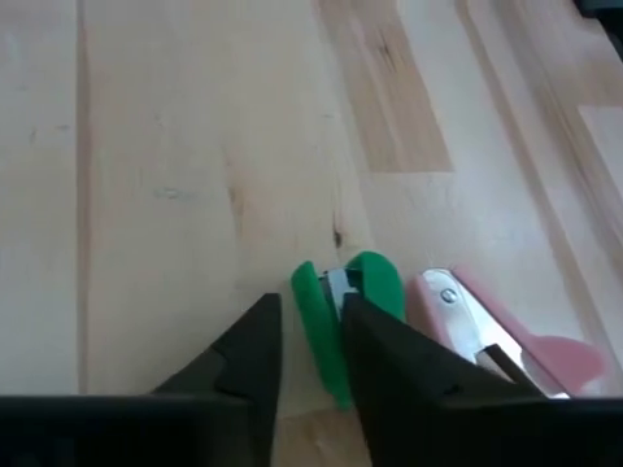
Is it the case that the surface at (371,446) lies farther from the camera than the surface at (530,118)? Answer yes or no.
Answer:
no
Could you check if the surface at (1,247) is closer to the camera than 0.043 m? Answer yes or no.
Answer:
no
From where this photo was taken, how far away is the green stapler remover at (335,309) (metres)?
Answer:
0.109 m
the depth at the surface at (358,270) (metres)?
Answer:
0.116 m
